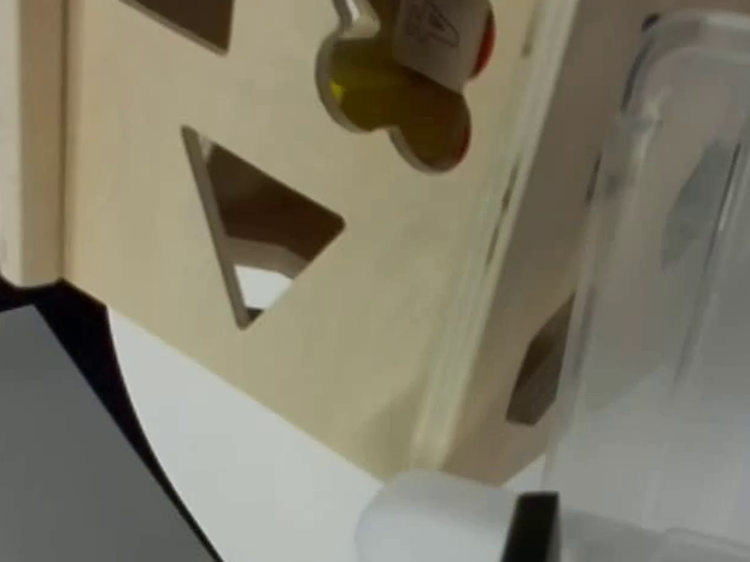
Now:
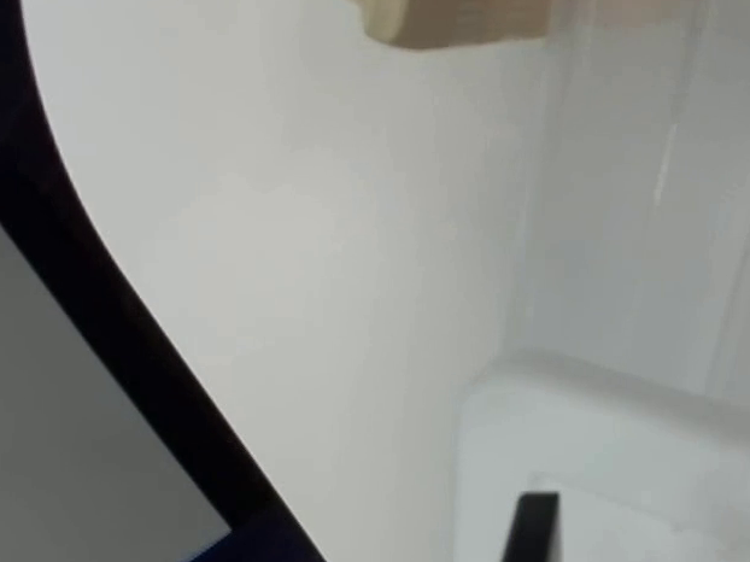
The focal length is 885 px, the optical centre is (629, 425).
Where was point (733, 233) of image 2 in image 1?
[707, 529]
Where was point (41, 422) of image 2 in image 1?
[89, 530]
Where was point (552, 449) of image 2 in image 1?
out of view
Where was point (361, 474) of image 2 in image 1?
out of view
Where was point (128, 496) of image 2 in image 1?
out of view
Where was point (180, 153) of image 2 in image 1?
[233, 419]
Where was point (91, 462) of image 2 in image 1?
out of view
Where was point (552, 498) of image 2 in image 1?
on the gripper
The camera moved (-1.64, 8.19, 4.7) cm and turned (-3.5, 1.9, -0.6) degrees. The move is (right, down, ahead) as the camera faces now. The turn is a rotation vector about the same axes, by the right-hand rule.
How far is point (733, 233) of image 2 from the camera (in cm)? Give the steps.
Match in image 1: (707, 529)
Lens distortion: small
Without the rotation = (707, 529) rotated by (3.5, -1.9, 0.6) degrees = (676, 475)
Shift in y = 475 - 233 = 242 px
Pixels from centre = 475 - 425 = 50 px
Depth = (focal length * move down - pixels from centre * move ahead) / shift = (885 * 8.19 - 50 * 4.7) / 242 = (7248.15 - 235) / 242 = 7013.15 / 242 = 29.0 cm
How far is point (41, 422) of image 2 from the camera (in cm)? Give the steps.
Match in image 1: (89, 530)
Lens distortion: small
Without the rotation = (89, 530) rotated by (3.5, -1.9, 0.6) degrees = (50, 471)
Shift in y = 471 - 422 = 49 px
Pixels from centre = 471 - 425 = 46 px
Depth = (focal length * move down - pixels from centre * move ahead) / shift = (885 * 8.19 - 46 * 4.7) / 49 = (7248.15 - 216.2) / 49 = 7031.95 / 49 = 143.5 cm
